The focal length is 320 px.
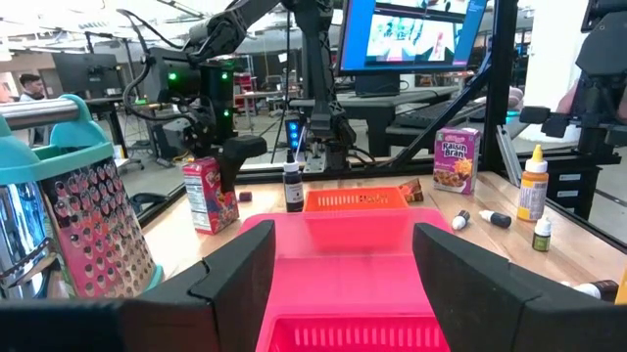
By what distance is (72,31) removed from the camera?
3556 millimetres

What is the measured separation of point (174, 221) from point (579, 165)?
0.910 m

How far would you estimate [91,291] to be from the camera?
1.035 ft

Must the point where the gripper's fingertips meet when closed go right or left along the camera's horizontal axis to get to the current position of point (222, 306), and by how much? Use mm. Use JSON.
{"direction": "left", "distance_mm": 28}

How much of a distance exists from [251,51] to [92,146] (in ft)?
12.906

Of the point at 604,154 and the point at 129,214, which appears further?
the point at 604,154

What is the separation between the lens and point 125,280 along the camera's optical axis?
1.153 feet

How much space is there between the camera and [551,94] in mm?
2631

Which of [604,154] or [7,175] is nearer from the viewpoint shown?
[7,175]

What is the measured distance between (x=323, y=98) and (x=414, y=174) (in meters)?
0.303

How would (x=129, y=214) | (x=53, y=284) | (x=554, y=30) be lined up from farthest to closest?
(x=554, y=30) → (x=129, y=214) → (x=53, y=284)

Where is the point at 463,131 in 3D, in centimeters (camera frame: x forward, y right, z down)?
(63.8, 29.8, -9.6)

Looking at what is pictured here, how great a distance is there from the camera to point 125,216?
1.201ft

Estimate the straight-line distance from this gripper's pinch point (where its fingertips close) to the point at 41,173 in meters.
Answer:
0.307

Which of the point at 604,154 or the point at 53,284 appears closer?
the point at 53,284

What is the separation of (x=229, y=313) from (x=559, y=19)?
10.996 feet

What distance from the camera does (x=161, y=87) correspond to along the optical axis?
1.484 feet

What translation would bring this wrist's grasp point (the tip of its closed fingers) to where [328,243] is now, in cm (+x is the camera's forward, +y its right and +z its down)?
(37.4, 0.9, 8.0)

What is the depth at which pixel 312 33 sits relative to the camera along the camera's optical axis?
2.089 feet

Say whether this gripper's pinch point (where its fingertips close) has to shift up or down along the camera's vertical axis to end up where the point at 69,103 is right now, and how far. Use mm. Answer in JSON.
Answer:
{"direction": "up", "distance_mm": 103}

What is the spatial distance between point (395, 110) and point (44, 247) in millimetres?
974

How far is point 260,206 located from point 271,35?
11.996ft

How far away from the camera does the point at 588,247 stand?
0.441 m

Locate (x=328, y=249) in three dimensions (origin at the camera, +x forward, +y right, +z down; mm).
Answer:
(487, 19, 109)

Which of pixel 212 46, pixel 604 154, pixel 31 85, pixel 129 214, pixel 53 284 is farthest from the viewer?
pixel 31 85

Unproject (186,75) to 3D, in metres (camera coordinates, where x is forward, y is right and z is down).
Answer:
(0.473, -0.194, -0.155)

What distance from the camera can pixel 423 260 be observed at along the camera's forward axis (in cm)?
9.8
